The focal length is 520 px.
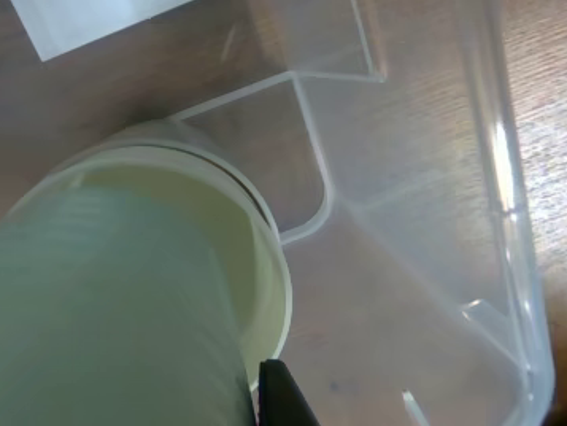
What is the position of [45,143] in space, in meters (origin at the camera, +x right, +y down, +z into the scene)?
(-0.103, -0.030, 0.216)

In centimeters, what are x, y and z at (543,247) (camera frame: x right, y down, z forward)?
(14.0, 1.8, 28.7)

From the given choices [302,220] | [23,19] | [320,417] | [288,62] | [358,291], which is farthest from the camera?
[320,417]

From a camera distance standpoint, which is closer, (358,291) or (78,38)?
(78,38)

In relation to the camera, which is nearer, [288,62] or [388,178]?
[288,62]

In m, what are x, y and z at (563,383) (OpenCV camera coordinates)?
(0.172, 0.105, 0.329)

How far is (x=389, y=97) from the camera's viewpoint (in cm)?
23.9

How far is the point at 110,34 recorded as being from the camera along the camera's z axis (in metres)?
0.205

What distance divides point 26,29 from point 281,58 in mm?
105

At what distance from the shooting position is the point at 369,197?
10.07 inches

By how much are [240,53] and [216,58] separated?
0.010m

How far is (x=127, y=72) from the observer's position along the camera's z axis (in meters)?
0.212

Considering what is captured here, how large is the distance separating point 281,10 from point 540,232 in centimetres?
18.1

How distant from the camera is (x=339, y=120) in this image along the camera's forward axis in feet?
0.781

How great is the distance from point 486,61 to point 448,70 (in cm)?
1.9

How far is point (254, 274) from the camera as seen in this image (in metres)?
0.129

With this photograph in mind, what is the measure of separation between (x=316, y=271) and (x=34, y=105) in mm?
153

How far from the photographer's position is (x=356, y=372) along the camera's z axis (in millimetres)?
295

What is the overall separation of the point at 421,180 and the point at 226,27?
0.389 feet

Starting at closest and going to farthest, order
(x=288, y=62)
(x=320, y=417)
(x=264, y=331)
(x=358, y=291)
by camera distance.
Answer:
(x=264, y=331)
(x=288, y=62)
(x=358, y=291)
(x=320, y=417)

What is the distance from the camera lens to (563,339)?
314 millimetres

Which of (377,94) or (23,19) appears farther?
(377,94)

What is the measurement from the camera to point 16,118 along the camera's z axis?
0.210m
